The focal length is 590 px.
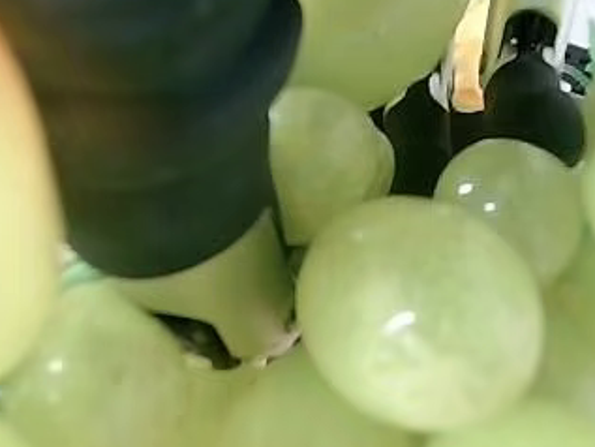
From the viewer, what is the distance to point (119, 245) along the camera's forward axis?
69 mm

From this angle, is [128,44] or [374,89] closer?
[128,44]

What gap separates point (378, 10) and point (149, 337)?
59 mm

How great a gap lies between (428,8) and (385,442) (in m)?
0.064

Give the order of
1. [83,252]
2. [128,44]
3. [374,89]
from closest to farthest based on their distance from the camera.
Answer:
[128,44] < [83,252] < [374,89]

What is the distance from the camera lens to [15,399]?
0.077 meters

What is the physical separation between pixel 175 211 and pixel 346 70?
0.045 meters

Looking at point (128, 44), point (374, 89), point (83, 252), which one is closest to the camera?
point (128, 44)

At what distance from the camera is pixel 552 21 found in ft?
0.380

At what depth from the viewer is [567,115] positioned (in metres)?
0.109

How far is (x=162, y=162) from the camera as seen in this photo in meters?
0.061

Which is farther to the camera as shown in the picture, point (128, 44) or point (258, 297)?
point (258, 297)

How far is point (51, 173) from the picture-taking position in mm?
58

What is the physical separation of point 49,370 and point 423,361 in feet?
0.153

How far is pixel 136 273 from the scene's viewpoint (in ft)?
0.240

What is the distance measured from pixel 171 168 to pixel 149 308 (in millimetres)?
30

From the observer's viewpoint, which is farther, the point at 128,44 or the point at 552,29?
the point at 552,29

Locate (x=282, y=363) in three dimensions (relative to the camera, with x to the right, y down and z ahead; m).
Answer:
(-0.002, 0.019, 0.082)

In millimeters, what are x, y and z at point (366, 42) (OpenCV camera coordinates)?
(11, -29, 94)

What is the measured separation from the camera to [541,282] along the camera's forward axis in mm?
90

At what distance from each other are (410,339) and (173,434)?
0.130 ft

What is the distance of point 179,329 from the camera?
8.7 cm

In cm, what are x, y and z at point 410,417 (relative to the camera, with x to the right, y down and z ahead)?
(1.3, 2.2, 6.7)
